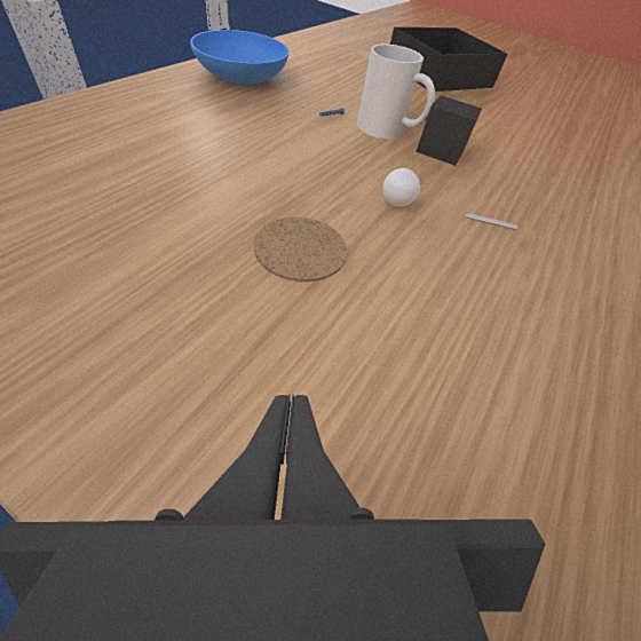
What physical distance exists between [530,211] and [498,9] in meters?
1.071

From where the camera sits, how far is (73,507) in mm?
212

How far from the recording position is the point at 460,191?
486 millimetres

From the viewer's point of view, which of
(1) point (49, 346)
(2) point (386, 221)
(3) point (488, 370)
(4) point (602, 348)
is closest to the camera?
(1) point (49, 346)

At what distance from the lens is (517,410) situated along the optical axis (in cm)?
28.9

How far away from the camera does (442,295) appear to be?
0.359m

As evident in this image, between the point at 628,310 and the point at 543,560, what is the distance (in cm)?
28.6

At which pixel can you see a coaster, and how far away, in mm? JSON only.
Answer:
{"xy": [300, 248], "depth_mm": 370}

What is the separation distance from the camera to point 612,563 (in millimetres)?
228

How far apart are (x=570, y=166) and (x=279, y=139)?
454 millimetres

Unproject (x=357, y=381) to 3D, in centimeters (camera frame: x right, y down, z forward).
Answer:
(2.9, 4.8, 28.7)

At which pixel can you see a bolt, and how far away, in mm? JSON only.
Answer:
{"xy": [332, 112], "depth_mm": 578}

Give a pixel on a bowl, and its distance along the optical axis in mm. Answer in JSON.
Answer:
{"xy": [239, 52], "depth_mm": 663}

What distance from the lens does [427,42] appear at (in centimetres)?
79.3

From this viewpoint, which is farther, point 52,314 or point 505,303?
point 505,303

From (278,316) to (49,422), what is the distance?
176 millimetres

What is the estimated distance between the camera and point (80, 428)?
24.0 cm

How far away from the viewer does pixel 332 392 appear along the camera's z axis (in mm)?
279

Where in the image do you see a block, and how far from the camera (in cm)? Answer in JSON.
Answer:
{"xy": [448, 129], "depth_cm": 50.2}

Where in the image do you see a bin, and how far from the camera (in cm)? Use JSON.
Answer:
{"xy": [452, 66], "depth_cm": 68.3}

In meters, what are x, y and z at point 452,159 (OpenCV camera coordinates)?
(0.190, -0.231, 0.525)

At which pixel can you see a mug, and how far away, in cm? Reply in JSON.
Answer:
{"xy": [392, 90], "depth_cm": 50.6}
